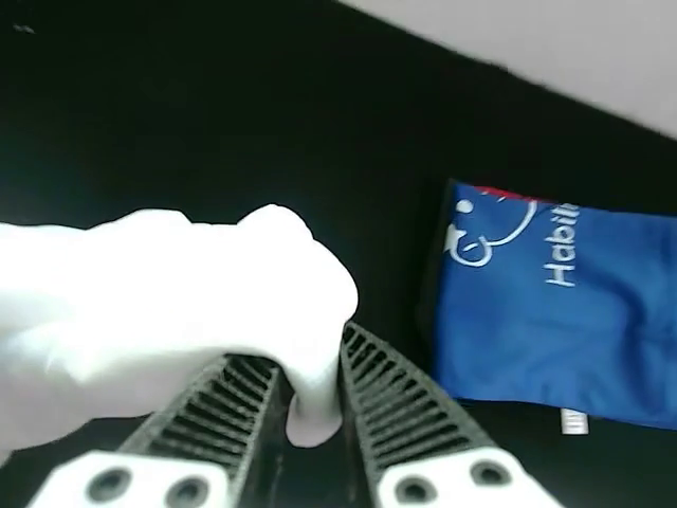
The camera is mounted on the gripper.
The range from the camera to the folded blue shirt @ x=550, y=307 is 13 inches.
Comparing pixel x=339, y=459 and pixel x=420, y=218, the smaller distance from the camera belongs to pixel x=339, y=459.
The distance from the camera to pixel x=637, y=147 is 18 inches.
